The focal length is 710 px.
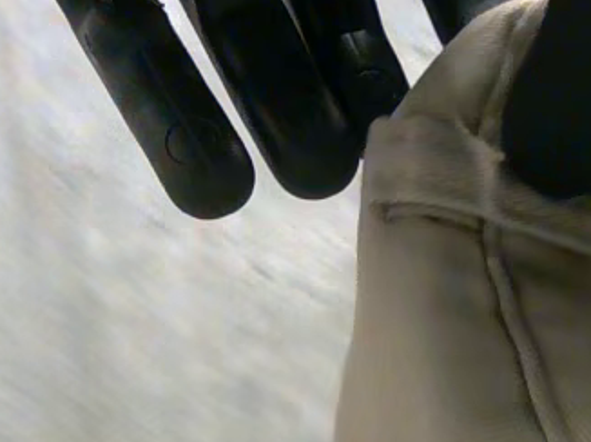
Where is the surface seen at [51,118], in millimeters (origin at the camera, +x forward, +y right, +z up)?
(682, -219, 94)

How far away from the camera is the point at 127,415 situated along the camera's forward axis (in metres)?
0.60

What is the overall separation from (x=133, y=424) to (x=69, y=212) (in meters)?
0.19

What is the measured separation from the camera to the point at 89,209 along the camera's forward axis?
0.66m

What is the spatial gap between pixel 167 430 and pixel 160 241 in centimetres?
16.7

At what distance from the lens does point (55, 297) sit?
0.62 metres

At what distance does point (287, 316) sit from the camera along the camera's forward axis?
0.69 metres

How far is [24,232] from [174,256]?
0.12 meters

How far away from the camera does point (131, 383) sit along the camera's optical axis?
2.002 feet

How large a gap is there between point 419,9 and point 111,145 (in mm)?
460

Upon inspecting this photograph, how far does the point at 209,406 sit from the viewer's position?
24.58 inches

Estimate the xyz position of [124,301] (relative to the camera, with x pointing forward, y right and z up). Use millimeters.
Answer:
(636, -144, -69)

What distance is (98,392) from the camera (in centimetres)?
59.9

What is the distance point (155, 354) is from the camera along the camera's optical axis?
627 millimetres

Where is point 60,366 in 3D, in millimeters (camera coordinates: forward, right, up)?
(597, -183, -115)

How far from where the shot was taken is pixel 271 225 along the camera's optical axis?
0.72 meters
